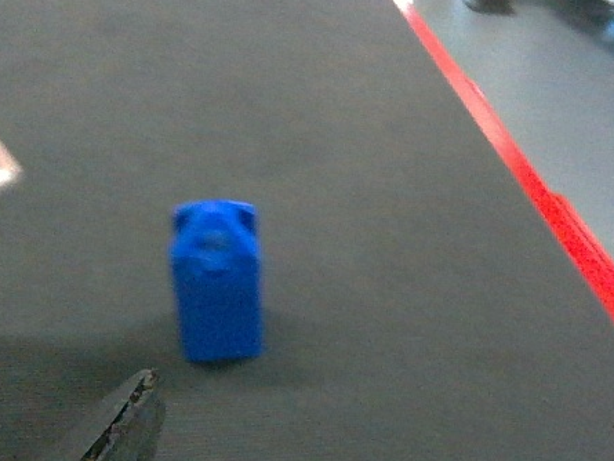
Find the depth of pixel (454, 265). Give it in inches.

Maybe 16.1 in.

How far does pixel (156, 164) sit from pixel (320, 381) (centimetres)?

Approximately 27.7 cm.

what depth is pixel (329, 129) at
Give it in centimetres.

I'd estimate 58.7 cm.

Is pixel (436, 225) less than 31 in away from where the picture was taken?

Yep.

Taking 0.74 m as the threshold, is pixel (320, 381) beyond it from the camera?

Nope.

